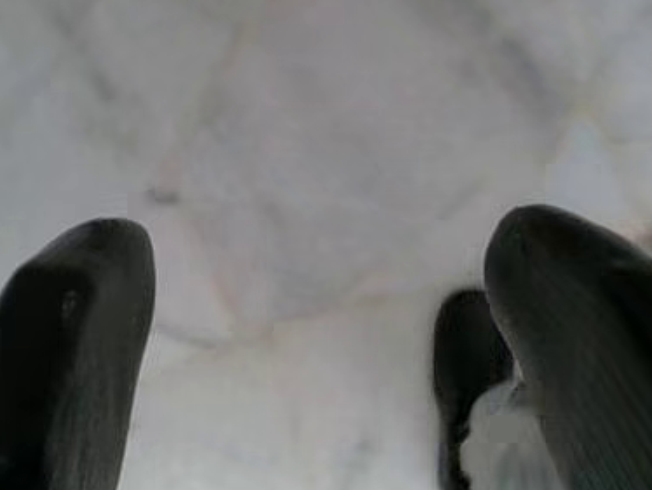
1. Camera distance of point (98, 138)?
685 mm.
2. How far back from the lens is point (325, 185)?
671 mm.
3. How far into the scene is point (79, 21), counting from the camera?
707 mm.
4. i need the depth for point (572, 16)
678 mm.
